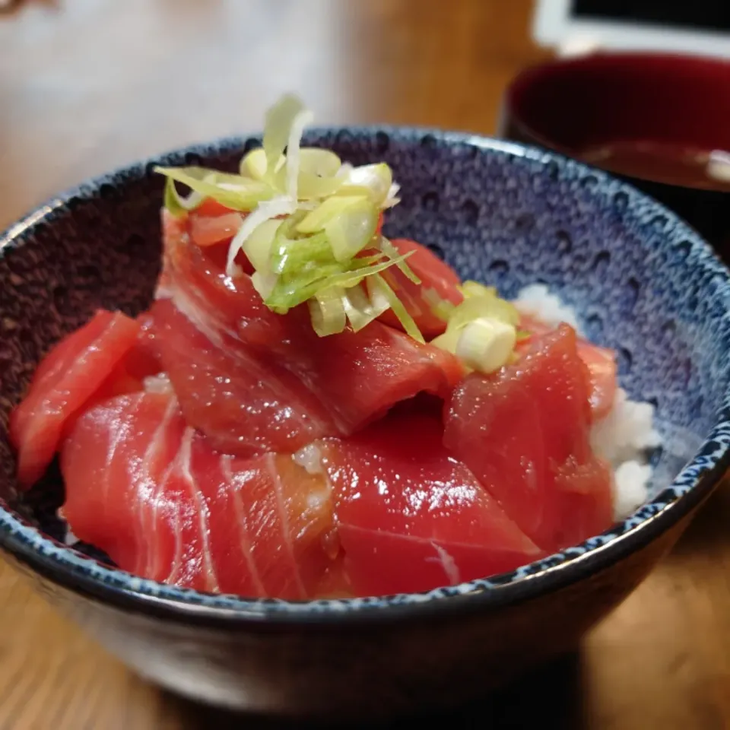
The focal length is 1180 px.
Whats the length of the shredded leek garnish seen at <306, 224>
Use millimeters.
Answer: 45 millimeters.
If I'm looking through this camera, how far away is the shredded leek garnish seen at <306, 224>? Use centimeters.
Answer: 20.8 centimeters.
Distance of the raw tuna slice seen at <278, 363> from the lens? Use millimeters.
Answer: 212 millimeters.
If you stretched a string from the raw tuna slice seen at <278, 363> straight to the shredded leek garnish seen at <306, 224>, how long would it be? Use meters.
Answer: 0.025 meters.
